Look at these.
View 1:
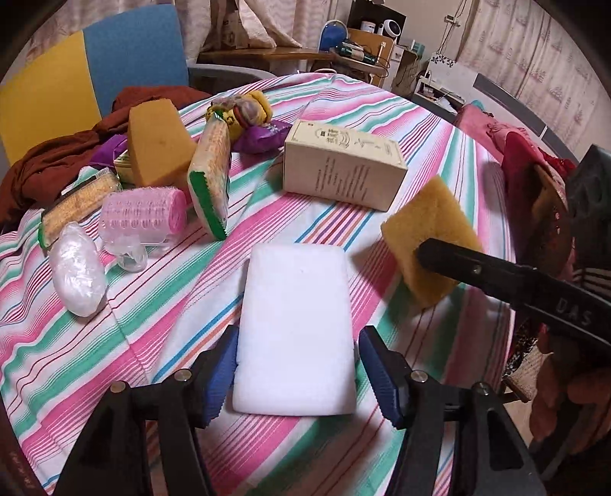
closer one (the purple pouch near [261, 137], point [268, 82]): the purple pouch near [261, 137]
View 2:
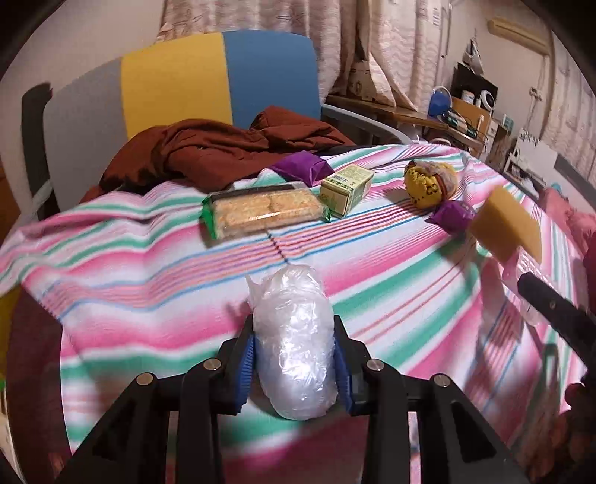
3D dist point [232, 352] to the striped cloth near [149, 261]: 13 cm
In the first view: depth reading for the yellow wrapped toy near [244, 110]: 20 cm
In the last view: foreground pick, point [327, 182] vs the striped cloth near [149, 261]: the striped cloth near [149, 261]
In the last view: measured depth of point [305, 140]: 30 cm
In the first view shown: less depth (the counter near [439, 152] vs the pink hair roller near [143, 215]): the pink hair roller
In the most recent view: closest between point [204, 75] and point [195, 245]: point [195, 245]
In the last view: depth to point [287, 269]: 11 cm
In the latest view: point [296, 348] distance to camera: 9 cm
